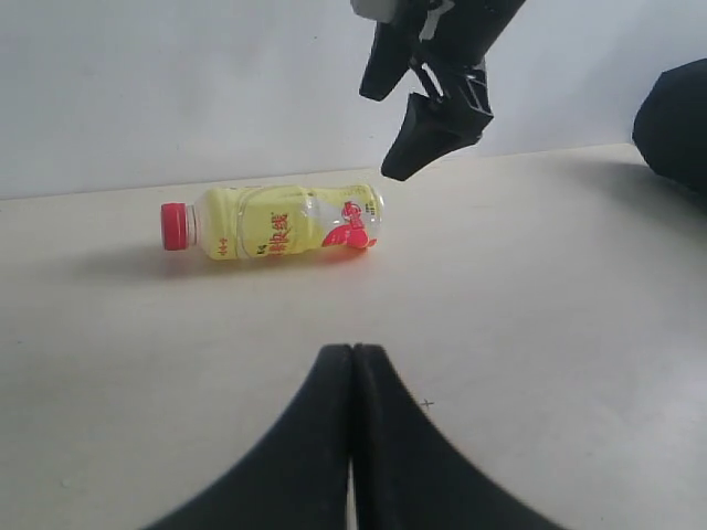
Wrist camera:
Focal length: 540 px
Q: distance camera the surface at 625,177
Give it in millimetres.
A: 819 millimeters.
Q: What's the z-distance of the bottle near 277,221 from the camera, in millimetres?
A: 474 millimeters.
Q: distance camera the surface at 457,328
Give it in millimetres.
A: 445 millimeters.
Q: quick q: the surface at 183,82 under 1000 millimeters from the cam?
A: Yes.
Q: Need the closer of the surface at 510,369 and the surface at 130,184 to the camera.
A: The surface at 510,369.
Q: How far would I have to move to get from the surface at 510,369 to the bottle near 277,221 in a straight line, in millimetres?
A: 226 millimeters.
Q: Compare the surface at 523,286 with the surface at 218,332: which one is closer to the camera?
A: The surface at 218,332.
